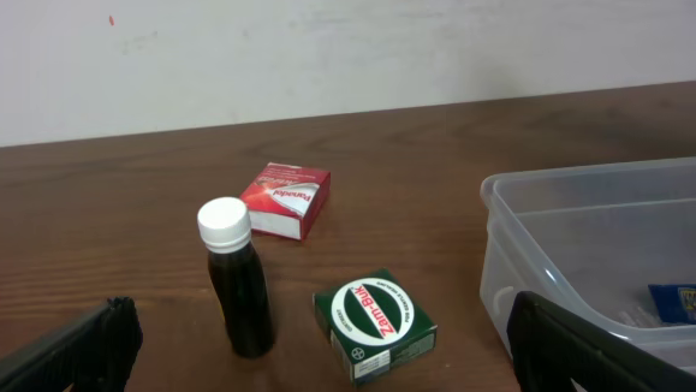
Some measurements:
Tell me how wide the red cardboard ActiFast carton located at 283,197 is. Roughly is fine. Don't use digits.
eight centimetres

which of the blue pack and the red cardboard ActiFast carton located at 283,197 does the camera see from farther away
the red cardboard ActiFast carton

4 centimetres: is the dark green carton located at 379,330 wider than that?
yes

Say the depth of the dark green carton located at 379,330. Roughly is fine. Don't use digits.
twenty-five centimetres

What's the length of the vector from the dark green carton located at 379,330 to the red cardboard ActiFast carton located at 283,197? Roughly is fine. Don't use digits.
sixteen centimetres

